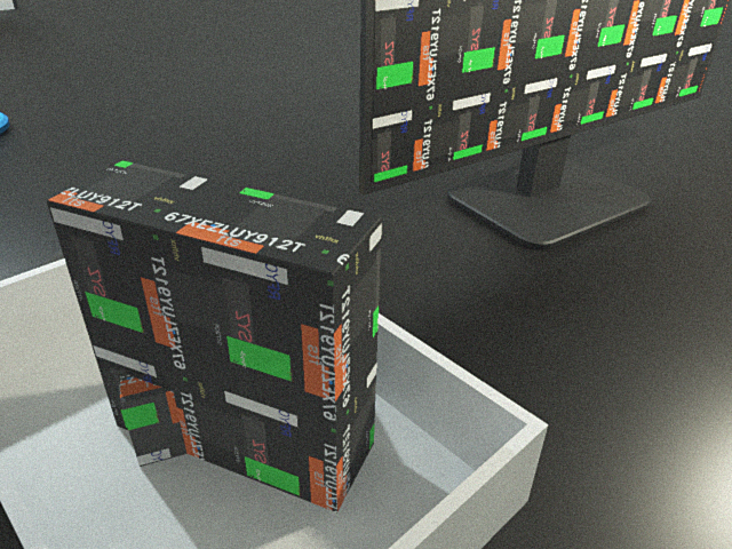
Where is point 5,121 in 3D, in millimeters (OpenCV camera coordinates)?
(-560, -237, 941)

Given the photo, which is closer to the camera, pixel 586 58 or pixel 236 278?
pixel 236 278

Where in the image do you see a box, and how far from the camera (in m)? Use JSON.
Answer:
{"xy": [233, 318], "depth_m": 0.337}

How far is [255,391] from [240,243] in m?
0.100

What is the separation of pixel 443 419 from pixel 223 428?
0.500ft

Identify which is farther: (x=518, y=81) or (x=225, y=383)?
(x=518, y=81)

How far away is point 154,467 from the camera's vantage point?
1.395ft

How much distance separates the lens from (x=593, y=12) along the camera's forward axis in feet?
2.141

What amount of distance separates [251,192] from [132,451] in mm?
216

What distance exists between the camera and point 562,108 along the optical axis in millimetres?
701

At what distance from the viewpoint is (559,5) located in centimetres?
62.0

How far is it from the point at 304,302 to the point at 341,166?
57.4 cm

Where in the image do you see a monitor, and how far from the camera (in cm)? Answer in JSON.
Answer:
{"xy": [523, 96], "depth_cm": 65.4}

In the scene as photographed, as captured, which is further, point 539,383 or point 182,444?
point 539,383

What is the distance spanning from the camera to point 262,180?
81.7cm

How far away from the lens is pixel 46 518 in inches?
15.39

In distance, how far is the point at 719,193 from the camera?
804mm

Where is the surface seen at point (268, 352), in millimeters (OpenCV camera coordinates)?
(-55, 44, 340)

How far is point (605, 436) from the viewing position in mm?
459
